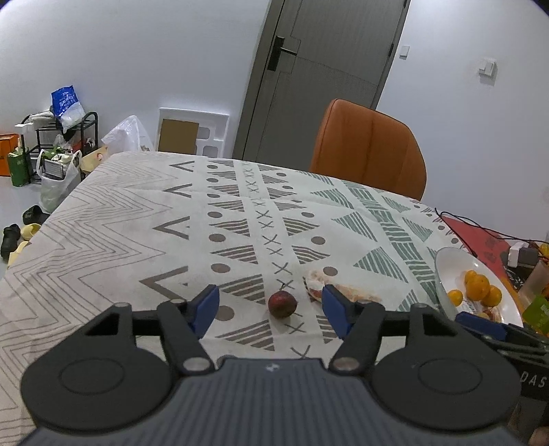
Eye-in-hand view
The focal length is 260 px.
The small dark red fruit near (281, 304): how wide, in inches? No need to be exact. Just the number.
1
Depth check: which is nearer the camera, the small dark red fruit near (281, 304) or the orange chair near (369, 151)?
small dark red fruit
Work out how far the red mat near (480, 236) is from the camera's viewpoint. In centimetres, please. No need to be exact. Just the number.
53
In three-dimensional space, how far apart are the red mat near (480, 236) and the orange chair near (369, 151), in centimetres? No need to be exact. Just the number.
43
